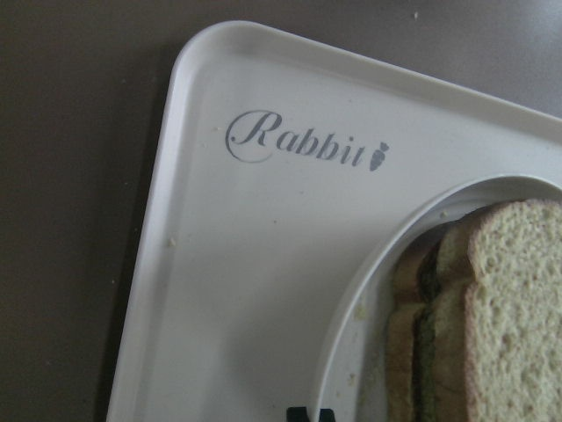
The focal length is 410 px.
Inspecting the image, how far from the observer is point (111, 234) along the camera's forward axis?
182 millimetres

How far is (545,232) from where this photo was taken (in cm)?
16.8

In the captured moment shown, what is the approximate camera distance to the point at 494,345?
149 mm

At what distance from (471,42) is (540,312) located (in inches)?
6.48

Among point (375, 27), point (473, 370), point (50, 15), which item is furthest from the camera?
point (375, 27)

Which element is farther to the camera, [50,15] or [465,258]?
[50,15]

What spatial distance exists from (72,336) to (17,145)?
8.5cm

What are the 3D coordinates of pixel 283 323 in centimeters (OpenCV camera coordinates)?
(0.1, 5.4, 20.1)

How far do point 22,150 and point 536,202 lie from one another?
8.54 inches

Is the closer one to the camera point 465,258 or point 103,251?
point 465,258

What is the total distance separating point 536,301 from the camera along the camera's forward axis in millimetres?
160

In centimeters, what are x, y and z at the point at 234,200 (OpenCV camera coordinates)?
(-2.3, -0.6, 19.6)

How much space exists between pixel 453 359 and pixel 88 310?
0.492 ft

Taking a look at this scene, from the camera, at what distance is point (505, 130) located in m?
0.245

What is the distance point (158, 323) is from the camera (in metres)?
0.185

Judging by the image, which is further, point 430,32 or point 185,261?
point 430,32

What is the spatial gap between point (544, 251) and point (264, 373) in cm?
13.4

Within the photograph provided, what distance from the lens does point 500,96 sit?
0.247m

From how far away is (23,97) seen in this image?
0.574 ft

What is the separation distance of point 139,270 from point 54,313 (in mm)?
39

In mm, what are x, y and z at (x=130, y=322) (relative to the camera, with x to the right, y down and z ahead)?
(-66, 48, 179)

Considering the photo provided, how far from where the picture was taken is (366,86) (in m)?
0.218

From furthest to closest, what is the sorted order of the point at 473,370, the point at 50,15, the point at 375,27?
the point at 375,27 > the point at 50,15 > the point at 473,370
